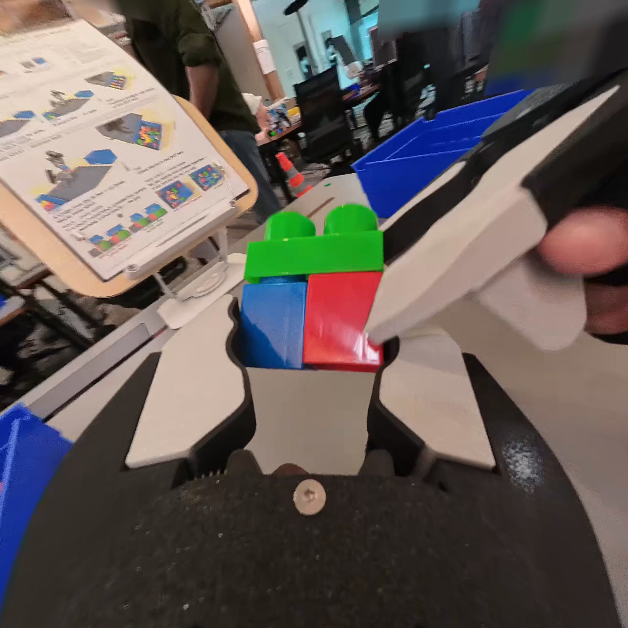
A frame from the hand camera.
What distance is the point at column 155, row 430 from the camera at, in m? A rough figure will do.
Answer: Around 0.06 meters.
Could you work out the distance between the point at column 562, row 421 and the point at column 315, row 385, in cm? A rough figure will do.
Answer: About 19 centimeters, straight-line.
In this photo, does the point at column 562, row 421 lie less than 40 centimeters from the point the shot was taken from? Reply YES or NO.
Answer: YES
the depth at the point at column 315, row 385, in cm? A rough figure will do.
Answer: Roughly 27 centimeters.
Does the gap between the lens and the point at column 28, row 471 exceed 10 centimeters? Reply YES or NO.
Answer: YES
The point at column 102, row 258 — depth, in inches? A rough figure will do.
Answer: Looks like 15 inches.
